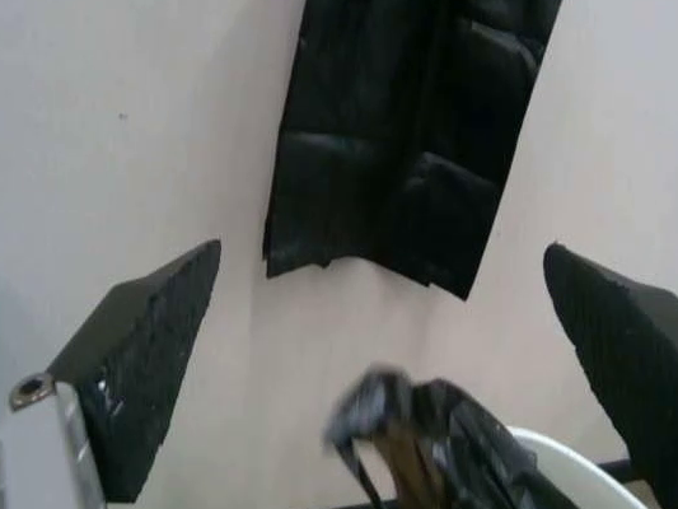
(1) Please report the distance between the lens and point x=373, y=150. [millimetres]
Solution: Maybe 472 mm.
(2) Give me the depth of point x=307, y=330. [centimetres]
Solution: Looks like 56.1 cm.
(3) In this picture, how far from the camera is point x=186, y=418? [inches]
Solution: Approximately 21.4 in.
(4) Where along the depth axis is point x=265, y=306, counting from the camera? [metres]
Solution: Estimated at 0.528 m.
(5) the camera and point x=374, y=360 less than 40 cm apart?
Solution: Nope
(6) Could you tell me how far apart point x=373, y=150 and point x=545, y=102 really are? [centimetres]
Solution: Looks like 26.7 cm.
